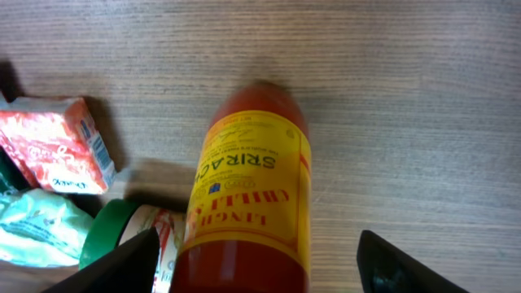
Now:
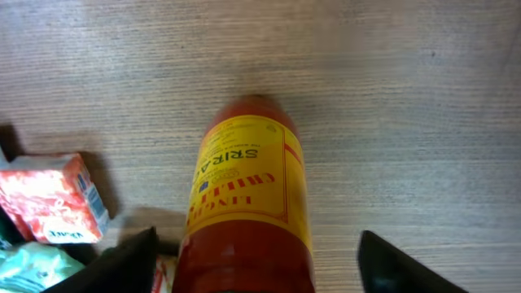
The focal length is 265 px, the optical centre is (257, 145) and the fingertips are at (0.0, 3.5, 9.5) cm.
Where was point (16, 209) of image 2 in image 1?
[19, 154]
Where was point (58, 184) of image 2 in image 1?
[60, 129]
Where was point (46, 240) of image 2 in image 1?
[51, 188]
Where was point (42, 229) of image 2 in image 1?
[47, 177]
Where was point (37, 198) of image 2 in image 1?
[38, 142]
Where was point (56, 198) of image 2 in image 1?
[59, 144]
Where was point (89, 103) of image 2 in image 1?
[92, 40]
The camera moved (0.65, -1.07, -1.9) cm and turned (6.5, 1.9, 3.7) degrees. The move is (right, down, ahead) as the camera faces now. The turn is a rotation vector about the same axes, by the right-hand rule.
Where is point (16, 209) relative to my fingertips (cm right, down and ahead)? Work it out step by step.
In image 1: (19, 154)
Lens distortion: small
Corrected for the turn = (19, 154) rotated by (-6.5, -1.9, -3.7) degrees = (1, 202)
Shift in x = 1 - 16 = -15 px
Pixels from centre = 1 - 257 = -256 px
Depth = (focal length · move right - pixels from centre · move ahead) / shift = (265 · 0.65 - (-256) · (-1.9)) / (-15) = (172.25 - 486.4) / (-15) = -314.15 / (-15) = 20.9 cm
Right of the camera ≈ -19.3 cm
Down from the camera ≈ 5.1 cm
Offset = (right, down, depth) - fingertips = (-19.3, 5.1, 20.9) - (0.0, 3.5, 9.5) = (-19.3, 1.6, 11.4) cm
Is that point where the fingertips would close? no
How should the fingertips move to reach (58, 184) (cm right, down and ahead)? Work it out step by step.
In image 1: (60, 129)
Lens distortion: small
Corrected for the turn = (60, 129) rotated by (-6.5, -1.9, -3.7) degrees = (46, 172)
Shift in x = 46 - 58 = -12 px
Pixels from centre = 46 - 257 = -211 px
Depth = (focal length · move right - pixels from centre · move ahead) / shift = (265 · 0.65 - (-211) · (-1.9)) / (-12) = (172.25 - 400.9) / (-12) = -228.65 / (-12) = 19.1 cm
Right of the camera ≈ -14.6 cm
Down from the camera ≈ 2.8 cm
Offset = (right, down, depth) - fingertips = (-14.6, 2.8, 19.1) - (0.0, 3.5, 9.5) = (-14.6, -0.7, 9.6) cm
Is that point where the fingertips would close? no
